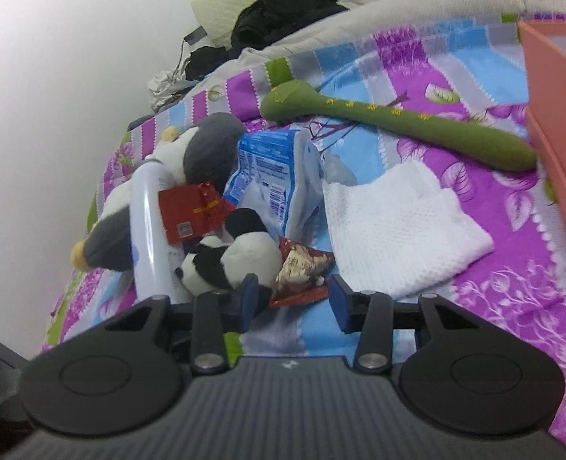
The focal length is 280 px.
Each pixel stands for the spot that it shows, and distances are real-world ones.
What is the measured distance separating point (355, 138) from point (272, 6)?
0.727 metres

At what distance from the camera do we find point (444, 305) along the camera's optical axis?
0.085 m

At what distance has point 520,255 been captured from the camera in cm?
14.1

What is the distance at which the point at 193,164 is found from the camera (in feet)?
1.091

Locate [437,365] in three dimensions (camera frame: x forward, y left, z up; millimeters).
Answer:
(55, -37, -34)

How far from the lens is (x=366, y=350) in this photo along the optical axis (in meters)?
0.068

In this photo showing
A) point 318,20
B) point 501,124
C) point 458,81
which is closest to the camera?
point 501,124

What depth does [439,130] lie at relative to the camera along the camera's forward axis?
0.754 feet

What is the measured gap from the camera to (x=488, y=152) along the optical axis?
190 millimetres

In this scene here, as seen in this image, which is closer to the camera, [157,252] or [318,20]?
[157,252]

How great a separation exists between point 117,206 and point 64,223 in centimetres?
102.5

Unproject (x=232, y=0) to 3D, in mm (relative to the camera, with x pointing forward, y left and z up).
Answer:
(1312, 337, 1450)

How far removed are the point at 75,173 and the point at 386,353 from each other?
1.488 m

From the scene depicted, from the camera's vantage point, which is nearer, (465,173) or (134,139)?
(465,173)

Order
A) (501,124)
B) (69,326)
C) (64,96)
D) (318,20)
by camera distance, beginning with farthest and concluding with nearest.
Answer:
(64,96) > (318,20) > (69,326) > (501,124)

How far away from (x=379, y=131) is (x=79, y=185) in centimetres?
137.3

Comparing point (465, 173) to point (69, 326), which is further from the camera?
point (69, 326)

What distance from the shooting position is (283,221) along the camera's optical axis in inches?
9.68

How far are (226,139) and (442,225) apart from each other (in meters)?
0.276

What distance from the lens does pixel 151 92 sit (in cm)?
154.7

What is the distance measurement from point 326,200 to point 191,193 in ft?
0.506

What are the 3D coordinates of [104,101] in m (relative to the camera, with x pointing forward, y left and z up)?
(1.253, 1.045, 0.723)

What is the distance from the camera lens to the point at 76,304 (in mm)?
433
